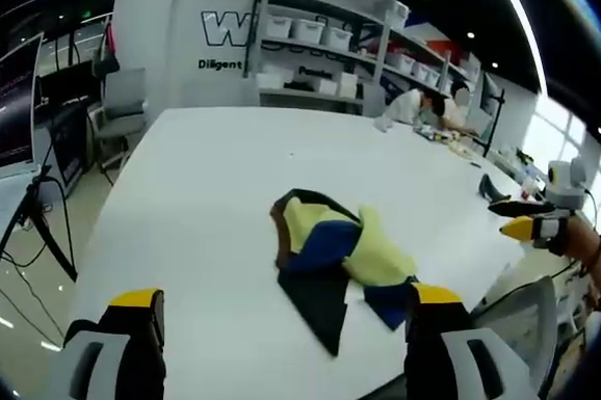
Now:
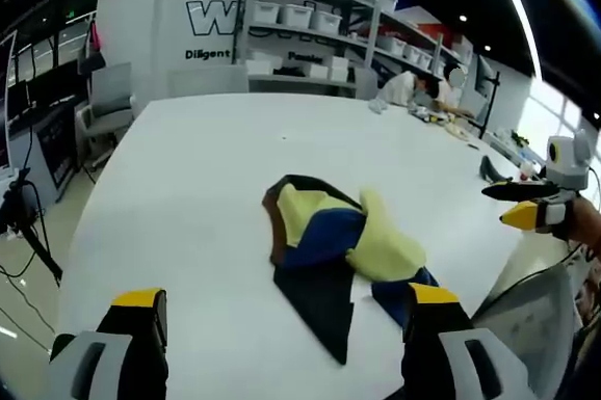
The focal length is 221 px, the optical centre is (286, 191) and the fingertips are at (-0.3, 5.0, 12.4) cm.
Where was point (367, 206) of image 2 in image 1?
[364, 219]
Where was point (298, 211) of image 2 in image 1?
[302, 222]
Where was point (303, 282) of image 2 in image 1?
[304, 284]
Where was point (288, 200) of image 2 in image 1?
[293, 211]
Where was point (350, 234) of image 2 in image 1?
[347, 243]
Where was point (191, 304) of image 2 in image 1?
[198, 302]
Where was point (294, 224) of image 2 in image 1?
[298, 234]
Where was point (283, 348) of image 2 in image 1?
[282, 341]
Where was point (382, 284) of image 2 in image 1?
[373, 288]
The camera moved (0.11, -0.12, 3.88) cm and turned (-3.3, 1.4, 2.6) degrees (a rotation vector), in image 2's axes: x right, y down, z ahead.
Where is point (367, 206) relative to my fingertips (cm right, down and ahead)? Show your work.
In image 1: (364, 219)
Lens distortion: small
Corrected for the turn = (364, 219) rotated by (3.3, -1.4, -2.6) degrees = (358, 203)
Disparity in x = 358 − 367 = -9 px, too small to triangulate
Estimated depth ≈ 30.9 cm
Right of the camera ≈ 11.8 cm
Down from the camera ≈ 2.1 cm
From the fingertips = (right, down, depth) − fingertips = (11.8, 2.1, 30.9) − (-0.3, 5.0, 12.4) = (12.1, -2.9, 18.5) cm
Between the fingers? no
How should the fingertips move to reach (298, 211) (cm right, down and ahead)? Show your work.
In image 1: (302, 222)
Lens distortion: small
Corrected for the turn = (302, 222) rotated by (3.3, -1.4, -2.6) degrees = (298, 208)
Disparity in y = 208 − 211 = -3 px, too small to triangulate
Estimated depth ≈ 32.3 cm
Right of the camera = (x − centre x) × depth / focal length = (298 − 286) × 32.3 / 221 = 1.8 cm
Down from the camera = (y − centre y) × depth / focal length = (211 − 191) × 32.3 / 221 = 2.9 cm
From the fingertips = (right, down, depth) − fingertips = (1.8, 2.9, 32.3) − (-0.3, 5.0, 12.4) = (2.1, -2.1, 19.9) cm
Between the fingers? no
